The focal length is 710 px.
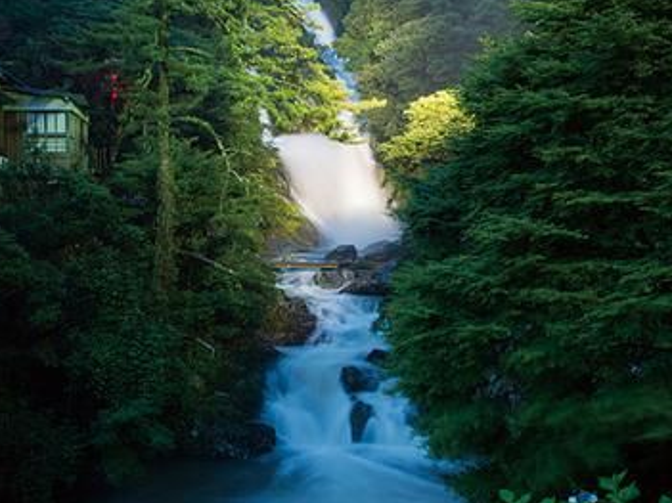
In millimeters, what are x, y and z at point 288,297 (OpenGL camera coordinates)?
(-1859, -1768, -27261)

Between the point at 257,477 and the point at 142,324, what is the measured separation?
4.89m

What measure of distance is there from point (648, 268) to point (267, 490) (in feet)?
40.1

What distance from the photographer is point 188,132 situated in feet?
82.7

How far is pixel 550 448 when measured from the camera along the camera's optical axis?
8026 millimetres

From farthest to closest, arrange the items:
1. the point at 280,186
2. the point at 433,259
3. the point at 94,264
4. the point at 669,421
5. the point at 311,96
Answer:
the point at 280,186
the point at 311,96
the point at 94,264
the point at 433,259
the point at 669,421

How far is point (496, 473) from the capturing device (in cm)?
956

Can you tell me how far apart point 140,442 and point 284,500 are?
3657mm

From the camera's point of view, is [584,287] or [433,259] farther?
[433,259]

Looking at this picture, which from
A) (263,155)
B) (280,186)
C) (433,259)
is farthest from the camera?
(280,186)

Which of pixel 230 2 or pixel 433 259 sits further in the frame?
pixel 230 2

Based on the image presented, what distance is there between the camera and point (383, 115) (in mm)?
43925

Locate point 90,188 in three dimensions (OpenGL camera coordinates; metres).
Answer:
(-5.70, 1.47, -16.34)

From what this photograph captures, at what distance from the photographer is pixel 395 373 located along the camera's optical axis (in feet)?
34.3

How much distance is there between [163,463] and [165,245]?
219 inches

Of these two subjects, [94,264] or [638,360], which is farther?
[94,264]

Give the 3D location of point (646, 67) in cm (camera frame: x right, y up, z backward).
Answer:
(344, 204, -802)

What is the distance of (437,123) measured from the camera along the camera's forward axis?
24.9m

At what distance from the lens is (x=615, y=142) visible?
312 inches

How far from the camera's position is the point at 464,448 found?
9.27 metres

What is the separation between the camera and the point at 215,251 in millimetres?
20442

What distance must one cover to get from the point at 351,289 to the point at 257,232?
31.2 ft

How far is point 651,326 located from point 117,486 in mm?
12606
